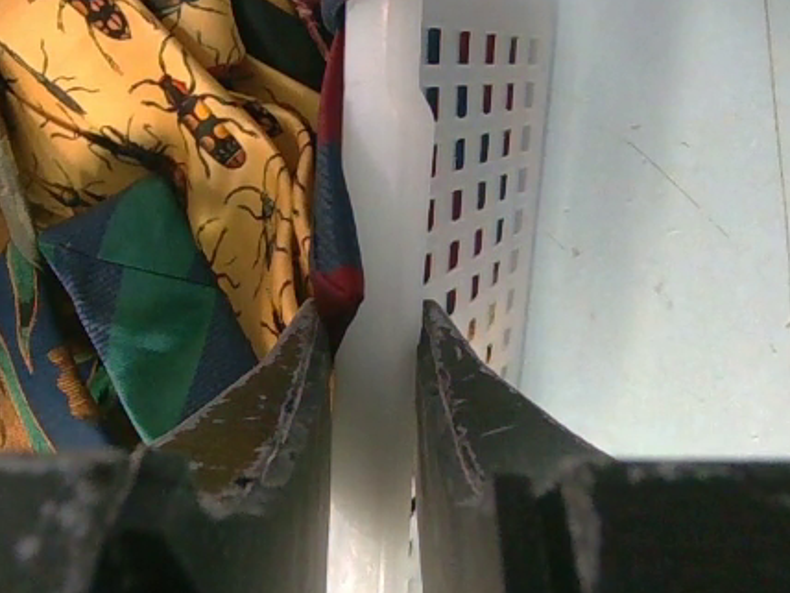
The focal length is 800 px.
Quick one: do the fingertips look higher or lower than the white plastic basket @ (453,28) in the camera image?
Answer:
lower
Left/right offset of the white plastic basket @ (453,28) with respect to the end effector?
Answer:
14 mm right
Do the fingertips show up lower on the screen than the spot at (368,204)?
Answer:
yes
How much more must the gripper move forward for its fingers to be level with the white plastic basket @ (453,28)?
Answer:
32 mm
